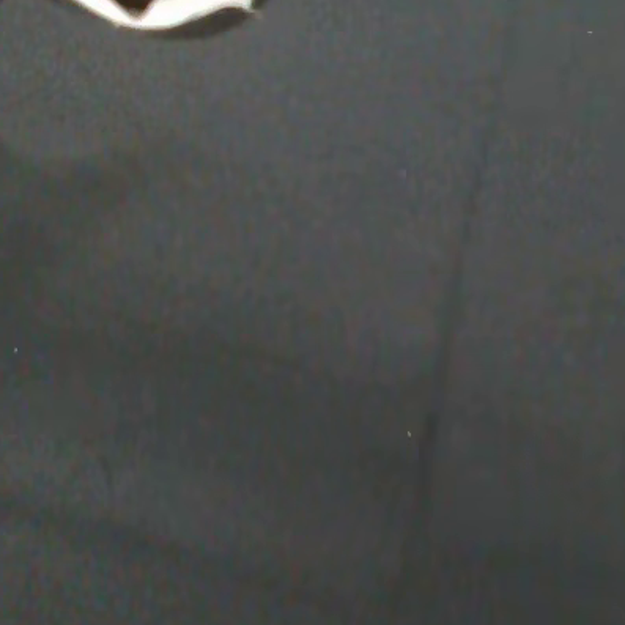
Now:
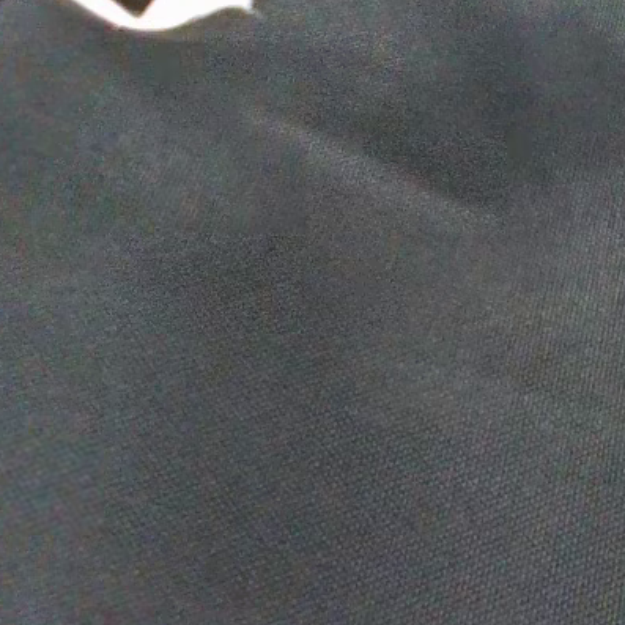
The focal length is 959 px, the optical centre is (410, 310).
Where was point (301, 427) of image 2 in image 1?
[191, 381]
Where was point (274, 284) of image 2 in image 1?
[178, 313]
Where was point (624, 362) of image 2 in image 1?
[344, 355]
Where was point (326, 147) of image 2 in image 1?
[204, 243]
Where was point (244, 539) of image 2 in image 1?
[165, 430]
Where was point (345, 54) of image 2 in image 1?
[214, 193]
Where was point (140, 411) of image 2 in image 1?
[114, 372]
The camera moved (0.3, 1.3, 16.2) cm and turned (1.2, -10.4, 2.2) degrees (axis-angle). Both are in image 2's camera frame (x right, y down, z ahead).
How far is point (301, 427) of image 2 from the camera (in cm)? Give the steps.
In image 1: (191, 381)
Lens distortion: small
Corrected for the turn = (191, 381) rotated by (-1.2, 10.4, -2.2) degrees = (372, 404)
Parallax in x = 372 - 301 = 71 px
Pixels from centre = 372 - 410 = -38 px
Depth = (focal length * move right - pixels from centre * move ahead) / parallax = (959 * 0.3 - (-38) * 16.2) / 71 = (287.7 - (-615.6)) / 71 = 903.3 / 71 = 12.7 cm
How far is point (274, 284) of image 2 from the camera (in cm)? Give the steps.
In image 1: (178, 313)
Lens distortion: small
Corrected for the turn = (178, 313) rotated by (-1.2, 10.4, -2.2) degrees = (357, 338)
Parallax in x = 357 - 274 = 83 px
Pixels from centre = 357 - 410 = -53 px
Depth = (focal length * move right - pixels from centre * move ahead) / parallax = (959 * 0.3 - (-53) * 16.2) / 83 = (287.7 - (-858.6)) / 83 = 1146.3 / 83 = 13.8 cm
